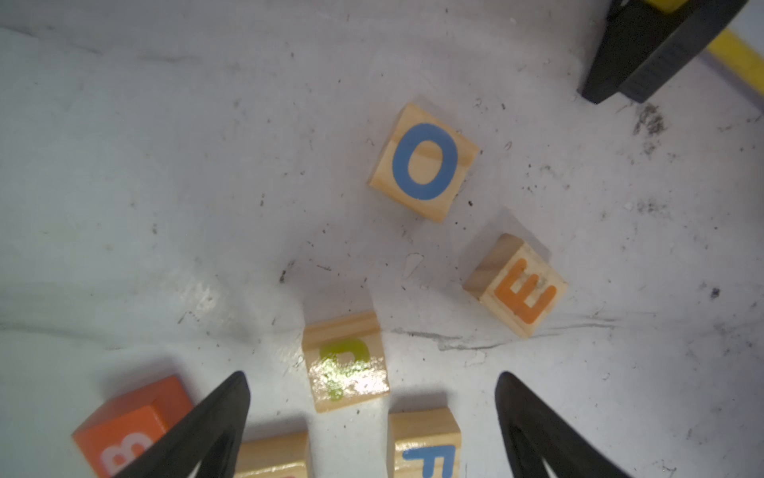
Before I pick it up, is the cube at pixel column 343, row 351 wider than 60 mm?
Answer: no
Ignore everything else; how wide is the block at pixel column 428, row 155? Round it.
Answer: About 3 cm.
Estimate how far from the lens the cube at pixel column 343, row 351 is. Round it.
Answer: 10 cm, roughly.
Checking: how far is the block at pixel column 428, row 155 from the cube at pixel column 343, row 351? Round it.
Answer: That's roughly 7 cm.
